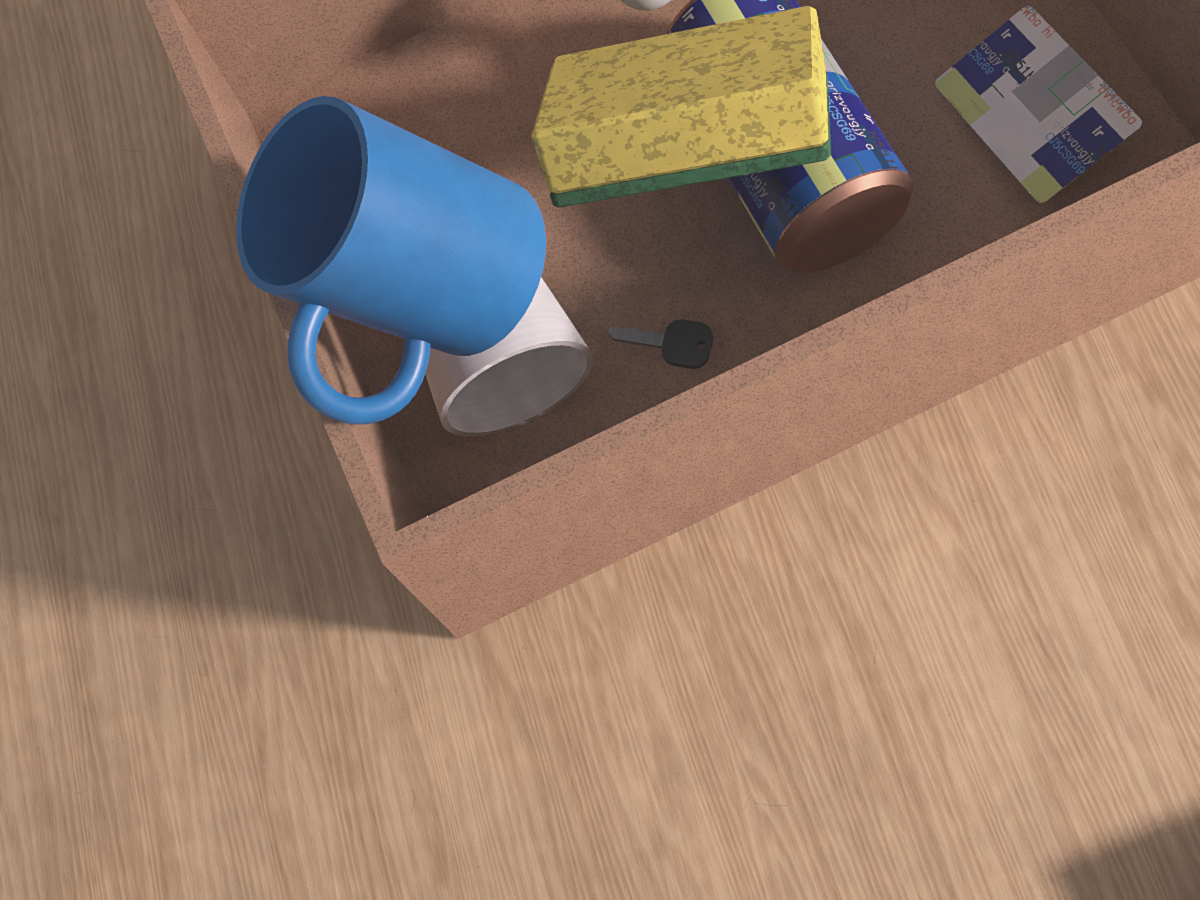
What is the length of the sponge at column 685, row 108 at its widest or tallest, whichever is longer? Tell me briefly.
I make the sponge at column 685, row 108 about 11.5 cm.

what is distance of the mug at column 396, row 252 to the camera
Tell me briefly.
The camera is 49.9 cm from the mug at column 396, row 252.

What does the mug at column 396, row 252 measure across? Tell me briefly.
Around 10.6 cm, I'd say.

Which one is closer to the lens, the key at column 673, row 342 or the sponge at column 685, row 108, in this image? Tell me briefly.
The sponge is nearer the lens.

Can you tell whether the card at column 1037, row 104 is broader than 2.3 cm? True or false?
true

Checking: how far is the card at column 1037, row 104 from my camera right now? Tell me briefly.
I'd estimate 65.4 cm.

